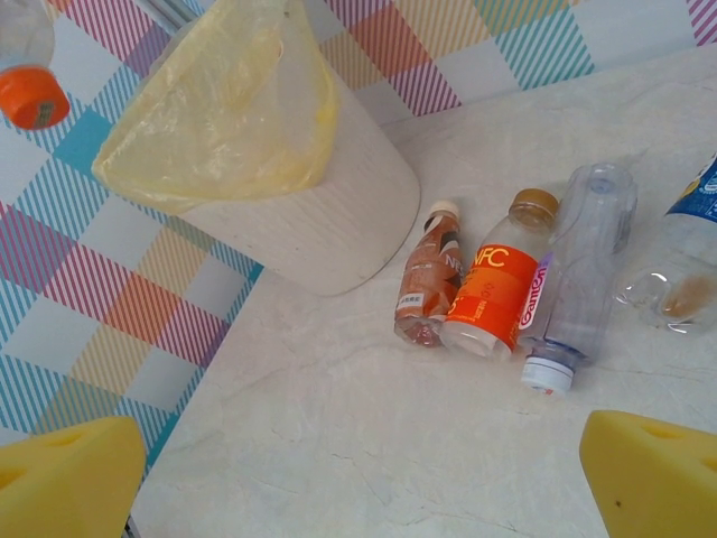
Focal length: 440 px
Operator: If the orange-labelled bottle at 499,286 and the blue-labelled bottle at 697,219 were swept leftward together in the camera's view, which of the blue-labelled bottle at 697,219 or the orange-labelled bottle at 499,286 would be at the back, liable to be bumped from behind?
A. the blue-labelled bottle
B. the orange-labelled bottle
Robot: A
Operator: If a robot sorting these two by position mixed up its rule and ordered them right-to-left instead of left-to-right, which comes first, the blue-labelled bottle at 697,219 or the orange-labelled bottle at 499,286?
A. the blue-labelled bottle
B. the orange-labelled bottle
Robot: A
Operator: Of the blue-labelled bottle at 697,219 and the brown-labelled bottle at 428,280, is the brown-labelled bottle at 428,280 the one that isn't nearer the camera?
A. no
B. yes
Robot: B
